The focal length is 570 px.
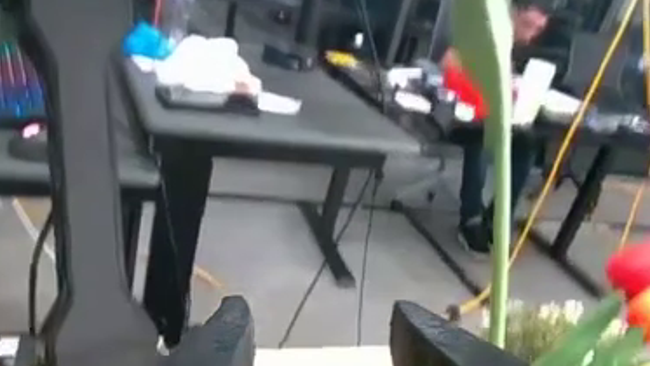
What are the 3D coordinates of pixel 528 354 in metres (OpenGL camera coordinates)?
(0.136, -0.116, -0.385)

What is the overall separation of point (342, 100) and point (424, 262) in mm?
1753

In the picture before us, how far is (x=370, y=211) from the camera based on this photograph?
3.093 m

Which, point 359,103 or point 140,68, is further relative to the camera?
point 359,103

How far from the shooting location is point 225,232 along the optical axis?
251.6cm

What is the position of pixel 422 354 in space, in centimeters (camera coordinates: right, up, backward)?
(1.5, -2.6, -8.6)

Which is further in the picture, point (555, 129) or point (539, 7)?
point (539, 7)

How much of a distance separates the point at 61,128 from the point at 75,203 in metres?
0.047

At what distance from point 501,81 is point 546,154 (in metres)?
2.710

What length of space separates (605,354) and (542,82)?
217.0 centimetres

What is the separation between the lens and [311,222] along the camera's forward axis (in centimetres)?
281.3

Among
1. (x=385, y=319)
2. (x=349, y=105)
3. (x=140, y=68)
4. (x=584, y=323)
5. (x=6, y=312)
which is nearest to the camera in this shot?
(x=584, y=323)

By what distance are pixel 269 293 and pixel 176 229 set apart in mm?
1353

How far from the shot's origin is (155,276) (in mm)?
897

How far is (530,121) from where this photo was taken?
228.8 cm

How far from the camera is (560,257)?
3.092 meters

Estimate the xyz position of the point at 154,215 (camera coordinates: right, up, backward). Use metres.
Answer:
(-0.263, -0.049, -0.846)

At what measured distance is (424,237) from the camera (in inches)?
116.46

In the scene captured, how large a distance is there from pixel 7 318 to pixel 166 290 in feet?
3.542

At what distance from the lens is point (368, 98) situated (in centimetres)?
218.6

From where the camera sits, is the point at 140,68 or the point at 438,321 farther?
the point at 140,68

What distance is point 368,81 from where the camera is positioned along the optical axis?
236.7 cm

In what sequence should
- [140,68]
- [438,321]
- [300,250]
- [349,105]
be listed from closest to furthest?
[438,321], [140,68], [349,105], [300,250]
